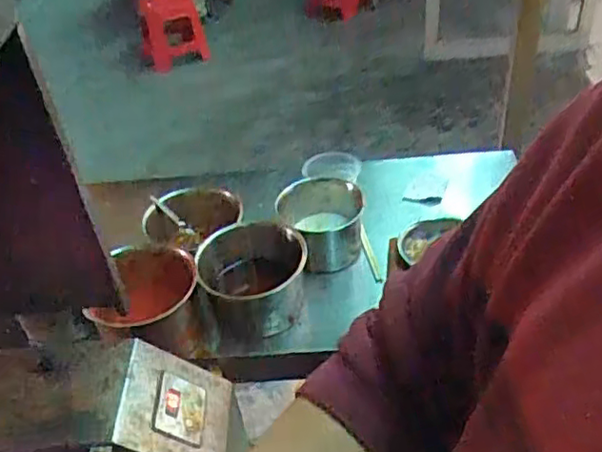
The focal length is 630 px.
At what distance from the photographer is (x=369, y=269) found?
94.1cm

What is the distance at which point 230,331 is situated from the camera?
0.839 meters

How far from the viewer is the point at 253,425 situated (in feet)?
4.442

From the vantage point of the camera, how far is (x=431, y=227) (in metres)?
0.975

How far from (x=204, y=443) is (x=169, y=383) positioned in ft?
0.237

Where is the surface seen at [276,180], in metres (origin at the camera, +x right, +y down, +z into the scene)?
(-0.045, -0.085, 1.178)

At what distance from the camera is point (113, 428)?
1.970 feet

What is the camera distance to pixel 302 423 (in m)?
0.429

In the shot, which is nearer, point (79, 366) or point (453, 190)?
point (79, 366)

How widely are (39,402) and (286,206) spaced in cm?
46.8

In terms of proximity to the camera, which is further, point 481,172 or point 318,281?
point 481,172

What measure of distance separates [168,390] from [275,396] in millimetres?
755

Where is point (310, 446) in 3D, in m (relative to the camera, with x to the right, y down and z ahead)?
(0.006, 0.147, 0.419)

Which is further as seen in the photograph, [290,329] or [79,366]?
[290,329]

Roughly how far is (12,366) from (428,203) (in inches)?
27.16

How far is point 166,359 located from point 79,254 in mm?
148

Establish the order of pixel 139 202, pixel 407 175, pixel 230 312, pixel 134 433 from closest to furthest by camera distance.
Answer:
pixel 134 433
pixel 230 312
pixel 407 175
pixel 139 202

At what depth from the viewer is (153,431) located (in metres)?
0.625

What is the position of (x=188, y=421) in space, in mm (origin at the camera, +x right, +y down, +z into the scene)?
(-117, 204, 658)

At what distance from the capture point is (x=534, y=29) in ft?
6.058

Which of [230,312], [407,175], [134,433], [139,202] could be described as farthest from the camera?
[139,202]

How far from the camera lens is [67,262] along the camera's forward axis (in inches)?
25.51

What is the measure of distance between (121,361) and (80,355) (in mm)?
44
